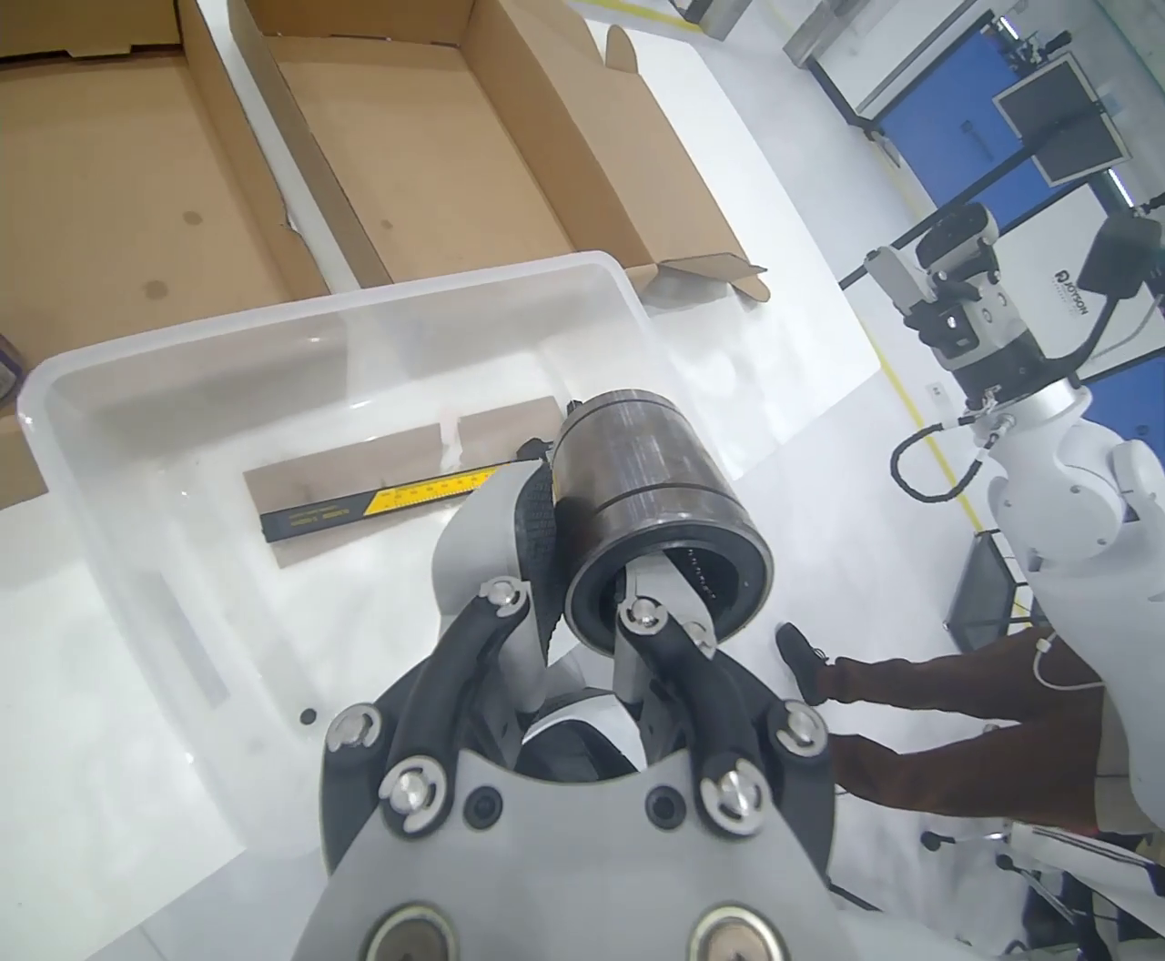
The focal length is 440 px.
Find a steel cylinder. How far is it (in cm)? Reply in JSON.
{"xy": [652, 473], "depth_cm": 11.6}
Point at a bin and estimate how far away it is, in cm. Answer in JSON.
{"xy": [271, 319], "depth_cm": 17.8}
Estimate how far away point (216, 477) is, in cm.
23.4
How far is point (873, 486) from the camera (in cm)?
188.1
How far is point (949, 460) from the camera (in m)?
2.310
